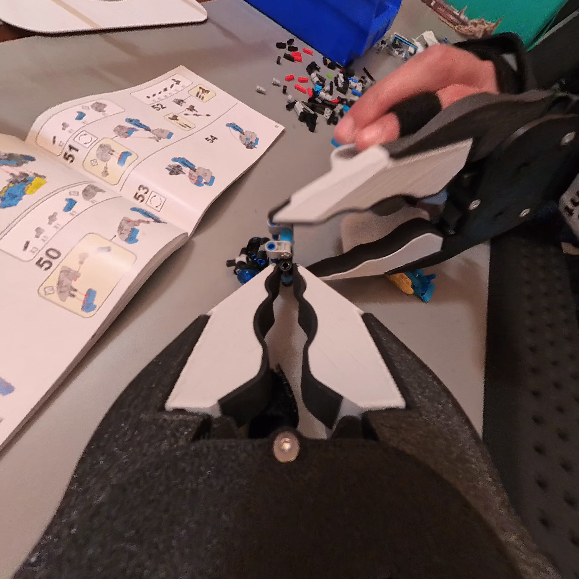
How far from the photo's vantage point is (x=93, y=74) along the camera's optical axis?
0.22 meters

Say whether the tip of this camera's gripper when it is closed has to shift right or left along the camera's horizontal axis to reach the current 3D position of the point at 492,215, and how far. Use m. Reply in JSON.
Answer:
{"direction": "right", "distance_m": 0.124}

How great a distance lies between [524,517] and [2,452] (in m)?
0.29

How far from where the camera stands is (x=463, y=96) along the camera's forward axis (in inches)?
5.30

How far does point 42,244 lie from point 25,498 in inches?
4.72

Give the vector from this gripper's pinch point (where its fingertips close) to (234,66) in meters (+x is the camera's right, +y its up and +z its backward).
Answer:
(-0.066, 0.256, -0.142)

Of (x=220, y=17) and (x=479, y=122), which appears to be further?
(x=220, y=17)

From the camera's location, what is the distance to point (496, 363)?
0.714ft

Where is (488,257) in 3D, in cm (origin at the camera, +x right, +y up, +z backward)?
(24.4, 4.0, -29.9)

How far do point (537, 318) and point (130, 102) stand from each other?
1.412 feet

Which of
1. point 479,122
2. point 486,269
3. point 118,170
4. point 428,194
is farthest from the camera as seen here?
point 486,269

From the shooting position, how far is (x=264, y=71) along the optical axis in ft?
1.02

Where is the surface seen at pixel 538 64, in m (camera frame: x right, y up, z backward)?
(0.736, 0.665, -0.717)

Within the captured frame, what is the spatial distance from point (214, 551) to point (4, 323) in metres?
0.16

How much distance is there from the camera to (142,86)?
227 mm

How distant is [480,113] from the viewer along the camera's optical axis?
0.341 ft

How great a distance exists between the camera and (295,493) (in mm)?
45

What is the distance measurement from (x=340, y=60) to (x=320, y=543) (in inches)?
20.82

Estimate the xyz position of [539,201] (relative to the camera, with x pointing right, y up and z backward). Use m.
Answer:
(0.152, 0.053, -0.147)

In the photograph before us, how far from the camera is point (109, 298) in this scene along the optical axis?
0.13 metres

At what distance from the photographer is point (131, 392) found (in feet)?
0.22

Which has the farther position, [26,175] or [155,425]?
[26,175]

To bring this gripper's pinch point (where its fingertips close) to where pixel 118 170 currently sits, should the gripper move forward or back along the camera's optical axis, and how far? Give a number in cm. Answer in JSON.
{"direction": "forward", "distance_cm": 2.1}

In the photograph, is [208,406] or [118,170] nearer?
[208,406]

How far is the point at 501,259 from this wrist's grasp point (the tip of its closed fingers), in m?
0.29

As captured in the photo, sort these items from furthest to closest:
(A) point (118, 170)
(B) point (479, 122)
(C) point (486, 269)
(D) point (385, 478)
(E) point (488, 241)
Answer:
(E) point (488, 241) > (C) point (486, 269) > (A) point (118, 170) > (B) point (479, 122) > (D) point (385, 478)

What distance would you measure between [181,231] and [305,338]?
0.12 meters
